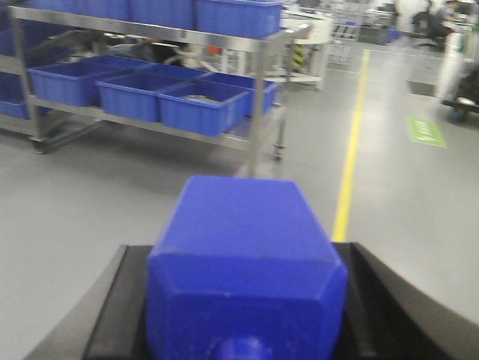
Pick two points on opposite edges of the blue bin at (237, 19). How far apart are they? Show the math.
Actual span ≈ 42.2 cm
Edges: (197, 19), (280, 19)
Span in the image = 280 − 197 = 83 px
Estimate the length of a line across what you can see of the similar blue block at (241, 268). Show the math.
Actual span ≈ 4.1 cm
Edges: (147, 268), (345, 268)
Span in the image = 345 − 147 = 198 px
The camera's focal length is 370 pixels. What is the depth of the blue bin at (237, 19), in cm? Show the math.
Depth = focal length × actual span ÷ span in the image = 370 × 42.2 ÷ 83 = 188.1 cm
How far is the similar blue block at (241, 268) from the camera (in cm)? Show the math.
Depth = focal length × actual span ÷ span in the image = 370 × 4.1 ÷ 198 = 7.7 cm
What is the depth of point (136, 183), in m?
2.194
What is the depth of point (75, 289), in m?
1.444
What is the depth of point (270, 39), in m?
1.741
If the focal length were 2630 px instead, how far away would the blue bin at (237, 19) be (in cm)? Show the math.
Depth = focal length × actual span ÷ span in the image = 2630 × 42.2 ÷ 83 = 1337.2 cm
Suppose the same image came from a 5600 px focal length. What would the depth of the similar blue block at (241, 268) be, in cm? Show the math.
Depth = focal length × actual span ÷ span in the image = 5600 × 4.1 ÷ 198 = 116.0 cm
